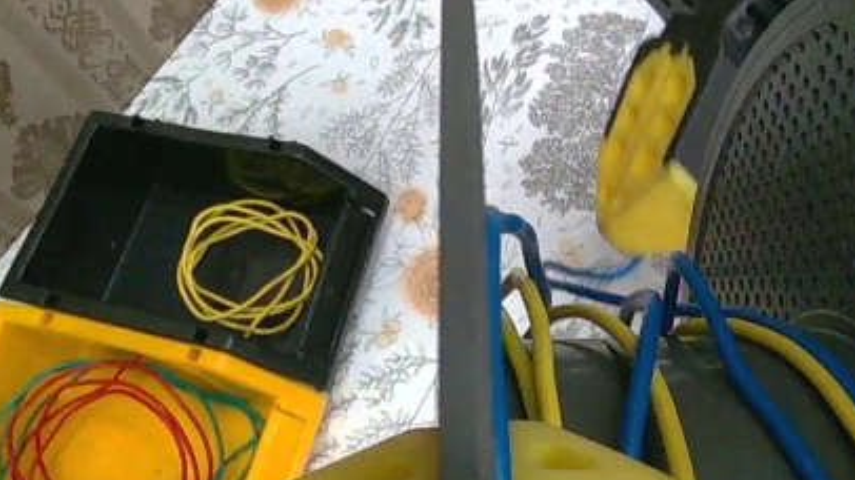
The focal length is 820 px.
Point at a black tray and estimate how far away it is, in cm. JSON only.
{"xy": [100, 251], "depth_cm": 50.7}
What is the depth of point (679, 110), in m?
0.248
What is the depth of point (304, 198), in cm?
50.9
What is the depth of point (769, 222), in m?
0.163
